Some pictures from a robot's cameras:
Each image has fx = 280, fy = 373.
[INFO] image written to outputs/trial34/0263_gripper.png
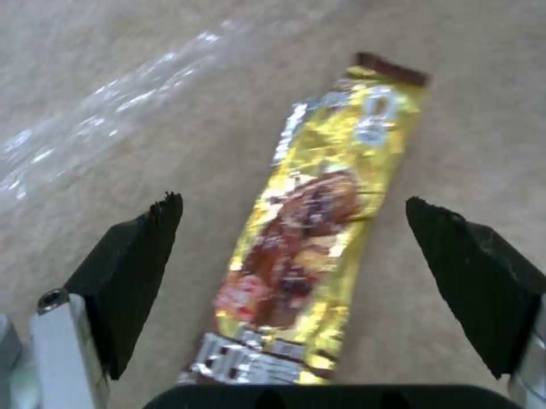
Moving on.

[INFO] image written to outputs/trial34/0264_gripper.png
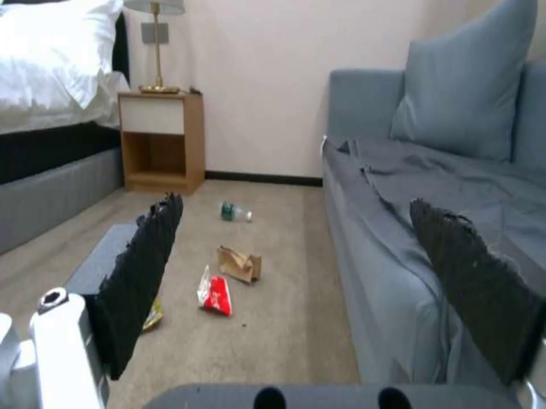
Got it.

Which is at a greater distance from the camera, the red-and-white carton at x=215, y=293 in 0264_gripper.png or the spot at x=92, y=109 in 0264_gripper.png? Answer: the spot at x=92, y=109 in 0264_gripper.png
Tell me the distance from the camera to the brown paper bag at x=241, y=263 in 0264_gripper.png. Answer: 94.2 cm
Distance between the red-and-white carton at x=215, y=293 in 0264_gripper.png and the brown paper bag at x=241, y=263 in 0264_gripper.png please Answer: 12.1 cm
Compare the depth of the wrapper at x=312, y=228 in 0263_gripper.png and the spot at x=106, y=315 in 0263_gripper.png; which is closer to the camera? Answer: the spot at x=106, y=315 in 0263_gripper.png
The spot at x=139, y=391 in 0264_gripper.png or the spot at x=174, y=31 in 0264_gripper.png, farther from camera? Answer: the spot at x=174, y=31 in 0264_gripper.png
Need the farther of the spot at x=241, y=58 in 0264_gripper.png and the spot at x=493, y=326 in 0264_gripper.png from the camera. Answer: the spot at x=241, y=58 in 0264_gripper.png
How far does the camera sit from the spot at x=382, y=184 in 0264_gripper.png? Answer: 73.4 cm
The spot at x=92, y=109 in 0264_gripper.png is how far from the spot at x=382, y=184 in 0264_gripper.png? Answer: 141.1 cm
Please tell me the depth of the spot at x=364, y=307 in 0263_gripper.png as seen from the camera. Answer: 17.4 cm
